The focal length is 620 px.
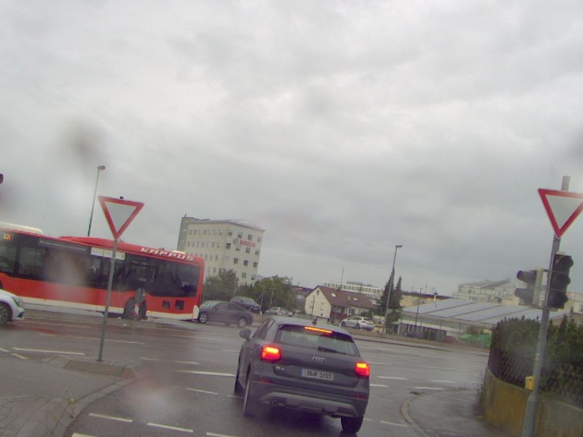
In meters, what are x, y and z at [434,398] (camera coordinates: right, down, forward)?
(3.75, 4.55, 16.13)

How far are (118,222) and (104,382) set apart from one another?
9.74 feet

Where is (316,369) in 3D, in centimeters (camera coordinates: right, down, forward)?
(34, 203, 854)

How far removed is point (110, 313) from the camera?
83.2 feet

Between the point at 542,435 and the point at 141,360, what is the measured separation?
8.36 metres

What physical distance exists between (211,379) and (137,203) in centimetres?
388

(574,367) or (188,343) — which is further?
(188,343)

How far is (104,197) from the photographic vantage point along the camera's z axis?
11.2m

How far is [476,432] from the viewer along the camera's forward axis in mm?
11424

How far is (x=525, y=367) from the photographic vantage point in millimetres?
11723

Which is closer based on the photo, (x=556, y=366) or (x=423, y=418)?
(x=556, y=366)

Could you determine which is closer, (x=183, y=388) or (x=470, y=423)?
(x=183, y=388)

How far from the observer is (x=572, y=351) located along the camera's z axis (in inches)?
406

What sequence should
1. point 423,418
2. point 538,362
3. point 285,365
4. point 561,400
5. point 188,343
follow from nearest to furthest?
1. point 285,365
2. point 561,400
3. point 538,362
4. point 423,418
5. point 188,343

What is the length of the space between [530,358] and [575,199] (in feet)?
9.85

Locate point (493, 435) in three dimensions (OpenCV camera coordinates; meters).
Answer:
(3.71, 3.84, 11.23)

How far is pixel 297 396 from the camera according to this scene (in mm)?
8389

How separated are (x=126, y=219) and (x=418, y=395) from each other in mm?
9491

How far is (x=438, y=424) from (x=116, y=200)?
7225mm

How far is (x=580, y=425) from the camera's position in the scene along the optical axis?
9.08 m

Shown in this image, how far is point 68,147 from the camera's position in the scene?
11.0 meters

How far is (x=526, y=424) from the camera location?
35.5 feet

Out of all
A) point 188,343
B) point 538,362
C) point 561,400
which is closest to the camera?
point 561,400
